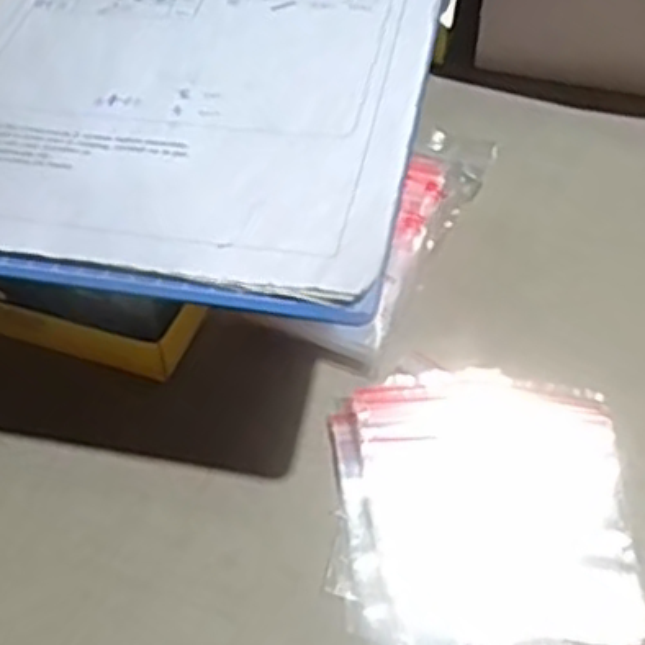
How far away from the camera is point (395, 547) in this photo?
344 millimetres

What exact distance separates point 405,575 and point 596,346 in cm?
14.1

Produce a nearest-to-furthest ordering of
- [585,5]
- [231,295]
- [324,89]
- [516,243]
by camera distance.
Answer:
[231,295], [324,89], [516,243], [585,5]

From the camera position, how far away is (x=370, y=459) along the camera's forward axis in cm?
36.8

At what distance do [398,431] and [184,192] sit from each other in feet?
0.41

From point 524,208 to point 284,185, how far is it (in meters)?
0.15

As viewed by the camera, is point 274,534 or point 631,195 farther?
point 631,195

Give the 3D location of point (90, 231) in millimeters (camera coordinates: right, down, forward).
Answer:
(-86, -34, 348)

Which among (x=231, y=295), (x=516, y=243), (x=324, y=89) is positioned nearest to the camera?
(x=231, y=295)

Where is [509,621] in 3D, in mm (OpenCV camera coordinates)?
(64, 102, 325)

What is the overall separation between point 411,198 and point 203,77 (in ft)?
0.36

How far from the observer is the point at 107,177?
1.219ft

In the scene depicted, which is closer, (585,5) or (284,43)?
(284,43)

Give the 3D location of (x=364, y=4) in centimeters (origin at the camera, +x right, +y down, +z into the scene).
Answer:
(1.9, -14.9, 44.7)

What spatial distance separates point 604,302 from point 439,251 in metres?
0.08

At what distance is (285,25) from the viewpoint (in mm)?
440

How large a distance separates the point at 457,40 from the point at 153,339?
0.27 meters

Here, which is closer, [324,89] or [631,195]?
[324,89]

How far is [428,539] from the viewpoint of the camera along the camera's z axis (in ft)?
1.13

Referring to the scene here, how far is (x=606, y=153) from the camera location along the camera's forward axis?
0.50 m

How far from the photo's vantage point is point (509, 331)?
417mm

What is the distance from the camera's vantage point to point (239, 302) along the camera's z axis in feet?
1.09

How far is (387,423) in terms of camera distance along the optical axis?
376 millimetres
